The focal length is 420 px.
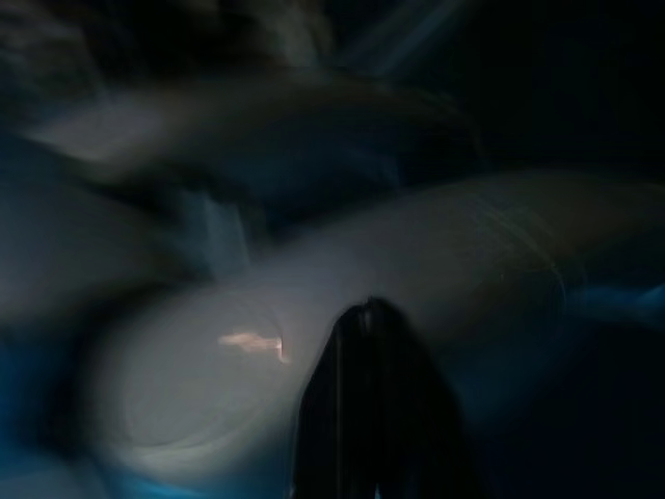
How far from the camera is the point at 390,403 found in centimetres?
7.2

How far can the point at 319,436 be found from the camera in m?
0.067

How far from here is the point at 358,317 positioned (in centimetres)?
9.1

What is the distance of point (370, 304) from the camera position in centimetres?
10.0

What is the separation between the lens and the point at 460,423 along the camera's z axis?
69 millimetres

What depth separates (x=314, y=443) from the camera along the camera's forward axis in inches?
2.62

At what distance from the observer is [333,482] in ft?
0.200

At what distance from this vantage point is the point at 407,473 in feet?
0.207
